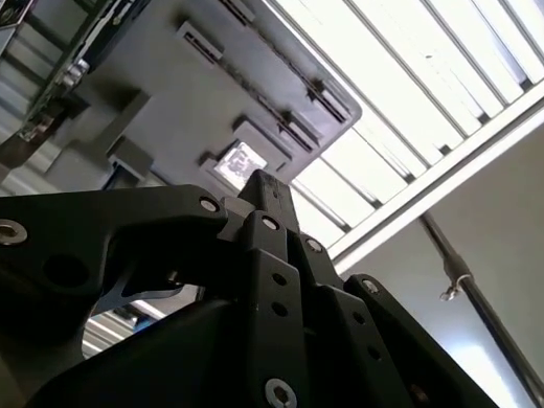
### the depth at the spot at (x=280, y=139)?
Approx. 36.3 centimeters

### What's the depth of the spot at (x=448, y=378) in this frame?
Approx. 8.6 centimeters

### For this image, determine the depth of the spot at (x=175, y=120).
Approx. 35.4 centimeters

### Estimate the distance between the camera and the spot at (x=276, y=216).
Approx. 12.9 centimeters

